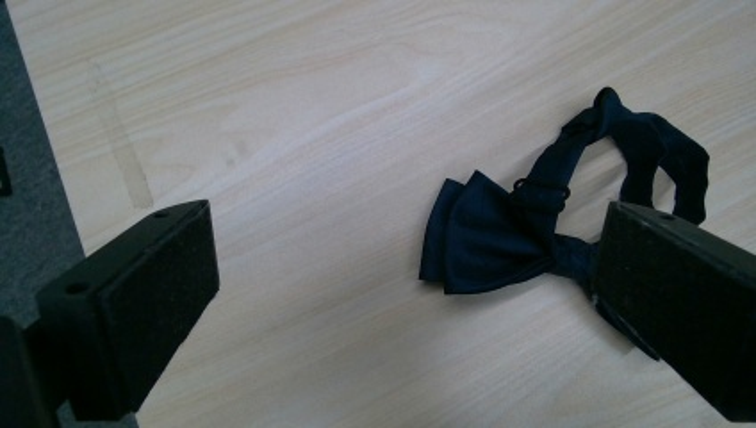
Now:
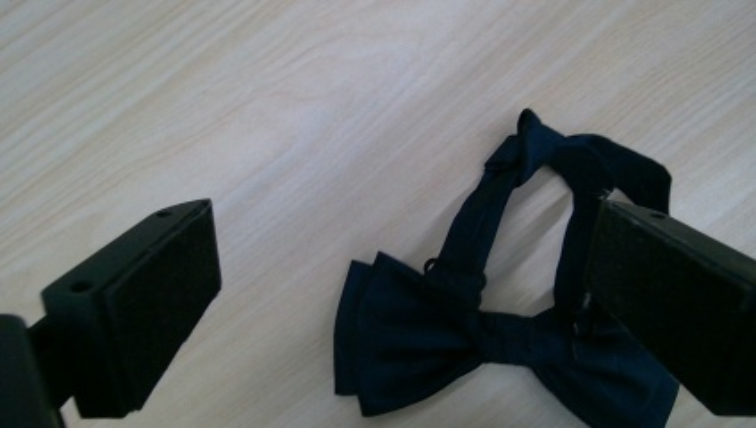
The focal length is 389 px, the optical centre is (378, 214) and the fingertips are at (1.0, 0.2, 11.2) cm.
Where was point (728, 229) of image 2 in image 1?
[743, 212]
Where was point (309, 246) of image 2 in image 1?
[410, 163]
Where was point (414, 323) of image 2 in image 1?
[498, 228]
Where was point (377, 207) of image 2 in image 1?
[471, 144]
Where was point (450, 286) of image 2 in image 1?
[537, 197]
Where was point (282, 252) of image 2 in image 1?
[387, 163]
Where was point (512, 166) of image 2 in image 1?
[589, 127]
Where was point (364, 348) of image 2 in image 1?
[453, 242]
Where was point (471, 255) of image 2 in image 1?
[553, 182]
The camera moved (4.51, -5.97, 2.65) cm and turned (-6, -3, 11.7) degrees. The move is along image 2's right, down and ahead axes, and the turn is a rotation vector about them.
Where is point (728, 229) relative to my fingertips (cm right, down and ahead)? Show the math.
In image 1: (743, 212)
Lens distortion: small
Without the rotation = (743, 212) rotated by (6, 3, -11.7) degrees = (777, 88)
Shift in y = 88 − 229 = -141 px
Pixels from centre = 88 − 214 = -126 px
Depth = (focal length × move down − pixels from centre × move ahead) ÷ shift = (389 × (-5.97) − (-126) × 2.65) ÷ (-141) = (-2322.33 − (-333.9)) ÷ (-141) = -1988.43 ÷ (-141) = 14.1 cm
Right of the camera ≈ 12.9 cm
Down from the camera ≈ 0.5 cm
Offset = (right, down, depth) − fingertips = (12.9, 0.5, 14.1) − (1.0, 0.2, 11.2) = (11.9, 0.3, 2.9) cm
Is that point where the fingertips would close? no
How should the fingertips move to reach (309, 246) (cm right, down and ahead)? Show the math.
In image 1: (410, 163)
Lens distortion: small
Without the rotation = (410, 163) rotated by (6, 3, -11.7) degrees = (416, 113)
Shift in y = 113 − 246 = -133 px
Pixels from centre = 113 − 214 = -101 px
Depth = (focal length × move down − pixels from centre × move ahead) ÷ shift = (389 × (-5.97) − (-101) × 2.65) ÷ (-133) = (-2322.33 − (-267.65)) ÷ (-133) = -2054.68 ÷ (-133) = 15.4 cm
Right of the camera = (x − centre x) × depth ÷ focal length = (309 − 378) × 15.4 ÷ 389 = -2.7 cm
Down from the camera = (y − centre y) × depth ÷ focal length = (246 − 214) × 15.4 ÷ 389 = 1.3 cm
Offset = (right, down, depth) − fingertips = (-2.7, 1.3, 15.4) − (1.0, 0.2, 11.2) = (-3.7, 1.1, 4.2) cm
Is that point where the fingertips would close? no
